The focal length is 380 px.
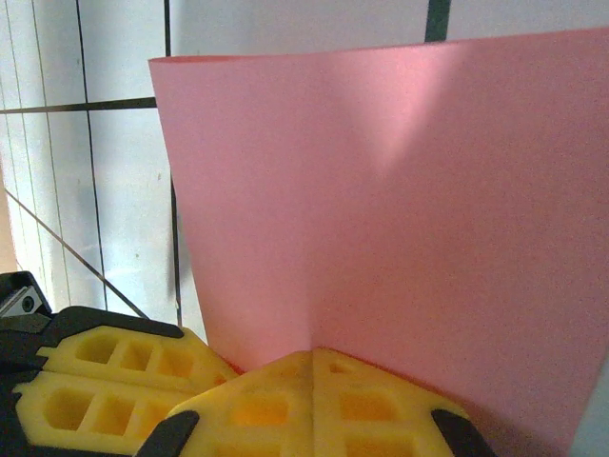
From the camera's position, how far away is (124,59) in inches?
6.17

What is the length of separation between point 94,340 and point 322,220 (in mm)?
84

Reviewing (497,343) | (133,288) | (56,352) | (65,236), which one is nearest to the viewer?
(497,343)

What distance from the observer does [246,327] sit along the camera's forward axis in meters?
0.116

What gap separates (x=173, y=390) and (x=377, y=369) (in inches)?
2.46

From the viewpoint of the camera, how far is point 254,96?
0.092 m

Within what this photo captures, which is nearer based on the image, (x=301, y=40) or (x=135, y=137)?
(x=301, y=40)

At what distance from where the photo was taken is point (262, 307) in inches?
4.28

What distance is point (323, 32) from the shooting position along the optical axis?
80mm

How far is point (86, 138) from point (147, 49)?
0.097 meters

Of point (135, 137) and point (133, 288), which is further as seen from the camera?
point (133, 288)

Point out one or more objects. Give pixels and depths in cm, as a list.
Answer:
- white tiles (115,190): 18.7 cm

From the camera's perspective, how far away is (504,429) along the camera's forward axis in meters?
0.064

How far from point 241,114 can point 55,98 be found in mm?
218

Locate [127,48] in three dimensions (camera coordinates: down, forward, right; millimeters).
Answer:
(-75, 152, -72)

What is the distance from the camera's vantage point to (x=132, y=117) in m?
0.159

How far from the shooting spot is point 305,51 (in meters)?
0.084

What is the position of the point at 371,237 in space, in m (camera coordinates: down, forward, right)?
(0.001, 0.076, 0.014)
